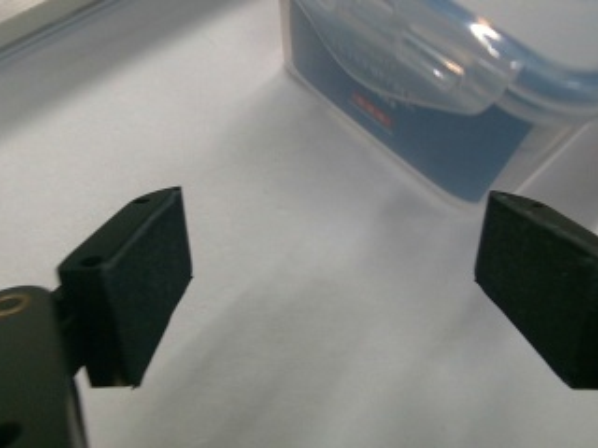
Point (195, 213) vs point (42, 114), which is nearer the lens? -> Weighing point (195, 213) against point (42, 114) for camera distance, the nearer is point (195, 213).
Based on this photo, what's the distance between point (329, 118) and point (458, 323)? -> The 3D distance between point (329, 118) and point (458, 323) comes to 0.094 m.
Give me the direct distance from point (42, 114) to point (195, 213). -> The distance separating point (42, 114) and point (195, 213) is roughly 0.084 m.
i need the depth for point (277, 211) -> From where the picture was taken, point (277, 211) is about 0.148 m away.
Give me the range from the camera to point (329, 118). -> Point (329, 118) appears at a camera distance of 0.169 m.
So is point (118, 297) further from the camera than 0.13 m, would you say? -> no
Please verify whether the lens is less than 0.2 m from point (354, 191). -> yes
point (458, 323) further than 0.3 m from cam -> no
